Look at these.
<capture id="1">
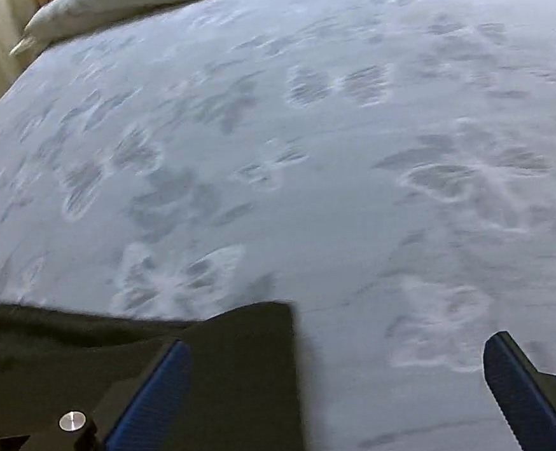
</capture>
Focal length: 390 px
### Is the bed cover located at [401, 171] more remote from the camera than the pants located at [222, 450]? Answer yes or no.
yes

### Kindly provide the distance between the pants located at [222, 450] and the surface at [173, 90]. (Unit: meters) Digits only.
0.446

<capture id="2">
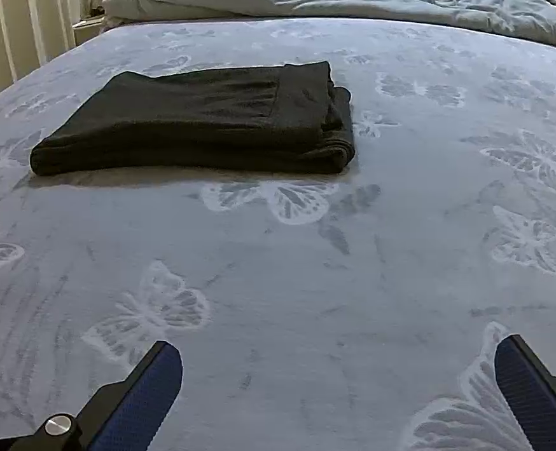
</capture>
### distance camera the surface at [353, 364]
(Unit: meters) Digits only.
0.177

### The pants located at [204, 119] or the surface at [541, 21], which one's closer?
pants located at [204, 119]

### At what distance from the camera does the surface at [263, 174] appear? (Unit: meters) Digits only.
0.316

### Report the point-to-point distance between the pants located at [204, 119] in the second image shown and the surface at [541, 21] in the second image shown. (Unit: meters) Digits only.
1.187

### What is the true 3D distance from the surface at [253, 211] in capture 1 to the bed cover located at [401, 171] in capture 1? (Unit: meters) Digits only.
0.122

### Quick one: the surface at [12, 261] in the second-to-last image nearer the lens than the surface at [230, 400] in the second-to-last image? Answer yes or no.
no

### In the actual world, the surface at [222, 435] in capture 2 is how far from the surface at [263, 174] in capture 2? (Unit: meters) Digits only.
0.210

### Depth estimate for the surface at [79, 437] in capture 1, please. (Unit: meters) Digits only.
0.069

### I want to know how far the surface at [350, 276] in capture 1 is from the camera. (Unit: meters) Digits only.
0.250

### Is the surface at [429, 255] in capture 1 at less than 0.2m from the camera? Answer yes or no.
no

